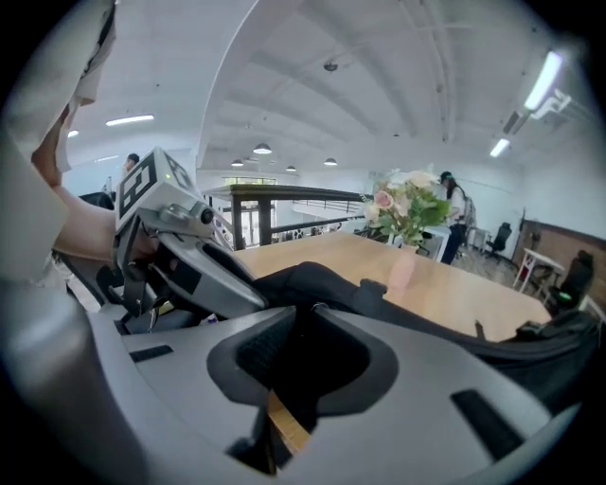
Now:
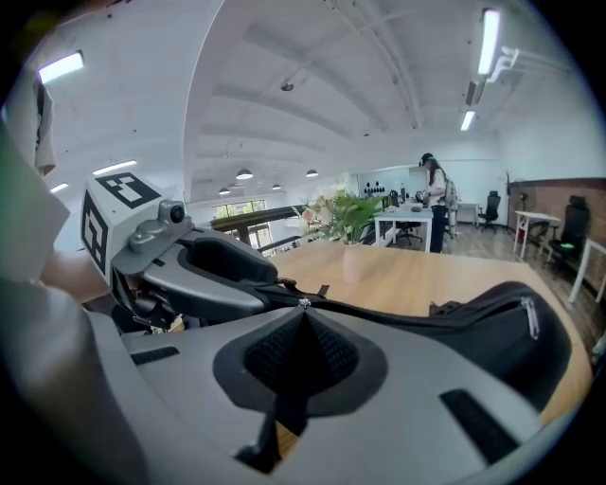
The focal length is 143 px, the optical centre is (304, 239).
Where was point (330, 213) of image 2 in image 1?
[409, 205]
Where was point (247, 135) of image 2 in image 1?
[273, 110]
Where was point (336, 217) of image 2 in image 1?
[413, 211]
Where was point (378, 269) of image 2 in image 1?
[419, 277]
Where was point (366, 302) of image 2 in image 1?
[421, 313]
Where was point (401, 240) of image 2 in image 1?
hidden
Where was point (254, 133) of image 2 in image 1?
[280, 108]
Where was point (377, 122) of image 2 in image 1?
[408, 125]
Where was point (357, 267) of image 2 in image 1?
[409, 272]
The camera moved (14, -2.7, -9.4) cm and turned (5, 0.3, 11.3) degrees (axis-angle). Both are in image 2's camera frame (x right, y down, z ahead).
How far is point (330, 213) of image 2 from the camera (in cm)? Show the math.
Same point in image 1: (409, 205)
Lens distortion: too large to triangulate
Estimated depth ≈ 36.3 cm
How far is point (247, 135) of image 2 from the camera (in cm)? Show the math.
Same point in image 1: (273, 110)
Lens distortion: too large to triangulate
Estimated depth ≈ 361.3 cm
